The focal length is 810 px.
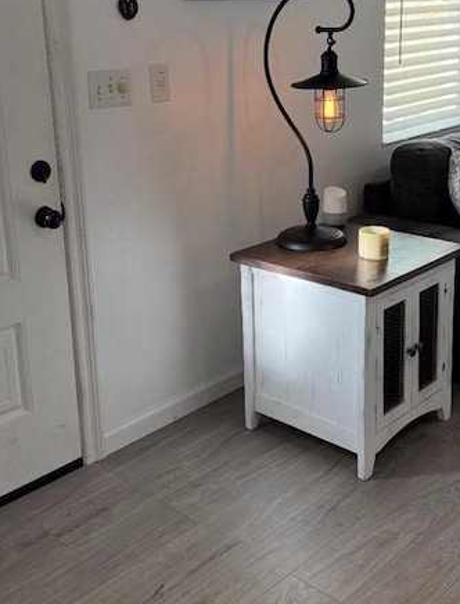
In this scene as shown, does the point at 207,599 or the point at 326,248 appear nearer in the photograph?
the point at 207,599

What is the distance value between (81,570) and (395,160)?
1.97 metres

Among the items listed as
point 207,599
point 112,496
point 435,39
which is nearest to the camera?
point 207,599

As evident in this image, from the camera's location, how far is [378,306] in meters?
2.42

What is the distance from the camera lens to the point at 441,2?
3.66 m

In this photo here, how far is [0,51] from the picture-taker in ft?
7.04

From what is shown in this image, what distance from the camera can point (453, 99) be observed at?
3937 mm

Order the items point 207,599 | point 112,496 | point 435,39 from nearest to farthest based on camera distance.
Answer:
point 207,599, point 112,496, point 435,39

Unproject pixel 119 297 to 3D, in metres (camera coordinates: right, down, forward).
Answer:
(-0.36, -0.02, 2.66)

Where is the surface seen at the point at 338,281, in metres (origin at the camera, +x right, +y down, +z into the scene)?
(0.32, -0.06, 2.40)

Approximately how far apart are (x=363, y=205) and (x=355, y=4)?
0.83m

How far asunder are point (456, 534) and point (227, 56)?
1.69 metres

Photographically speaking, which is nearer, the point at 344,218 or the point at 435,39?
the point at 344,218

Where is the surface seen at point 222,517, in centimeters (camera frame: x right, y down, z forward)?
(-2, 63, 244)

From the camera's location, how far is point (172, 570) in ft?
7.34

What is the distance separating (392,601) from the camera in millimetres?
2096

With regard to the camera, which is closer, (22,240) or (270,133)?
(22,240)

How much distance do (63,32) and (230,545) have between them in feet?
5.00

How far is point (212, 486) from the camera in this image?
102 inches

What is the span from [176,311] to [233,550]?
2.89 feet

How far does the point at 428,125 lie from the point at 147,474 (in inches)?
85.7

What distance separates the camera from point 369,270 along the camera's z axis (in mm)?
2471

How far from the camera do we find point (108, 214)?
100 inches
